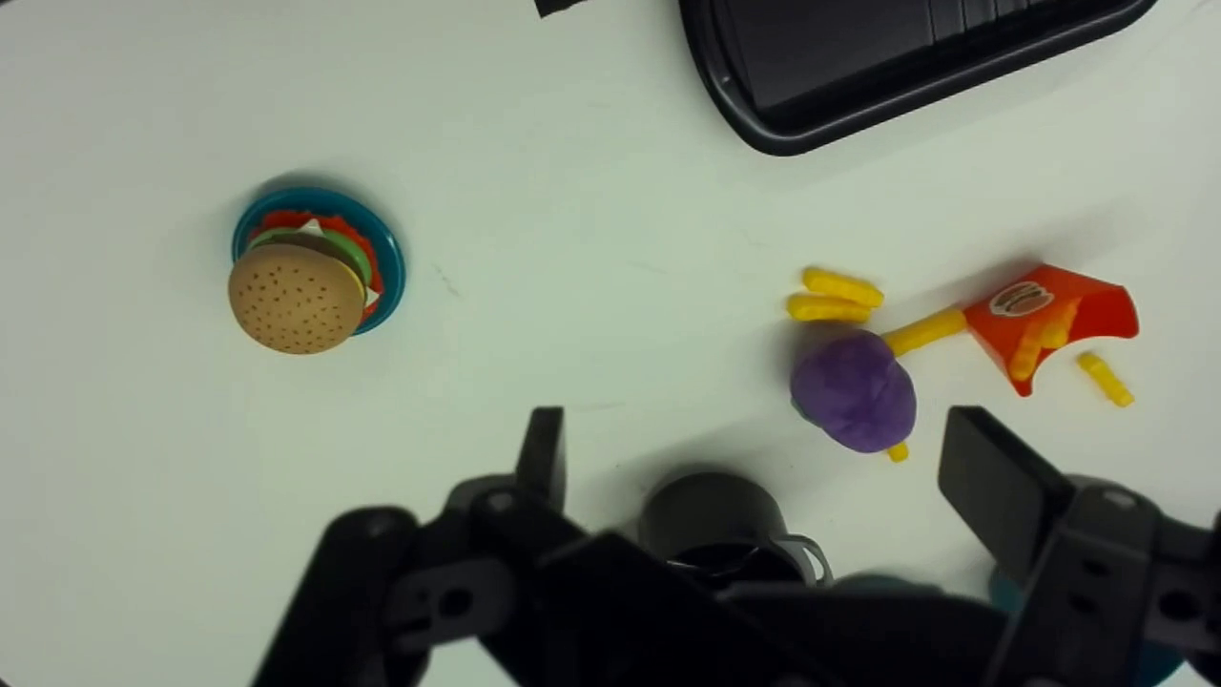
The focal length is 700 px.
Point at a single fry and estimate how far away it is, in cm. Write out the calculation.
Location: (1107, 379)
Opposite edges: (1082, 353), (1128, 406)
Size in the image = √((1128 - 1082)² + (406 - 353)²) = 70 px
True size ≈ 5.3 cm
Distance = focal length × true size / size in the image = 700 × 5.3 / 70 = 53.0 cm
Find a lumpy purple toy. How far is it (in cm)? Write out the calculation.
Location: (853, 390)
Opposite edges: (819, 346), (892, 446)
Size in the image = √((892 - 819)² + (446 - 346)²) = 124 px
True size ≈ 7.8 cm
Distance = focal length × true size / size in the image = 700 × 7.8 / 124 = 44.0 cm
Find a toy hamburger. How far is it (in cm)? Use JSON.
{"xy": [299, 296], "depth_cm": 36.9}
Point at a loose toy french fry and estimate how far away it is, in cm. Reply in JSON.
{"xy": [927, 332], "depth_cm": 46.7}
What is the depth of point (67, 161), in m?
0.393
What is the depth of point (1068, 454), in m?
0.540
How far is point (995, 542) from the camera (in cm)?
13.8
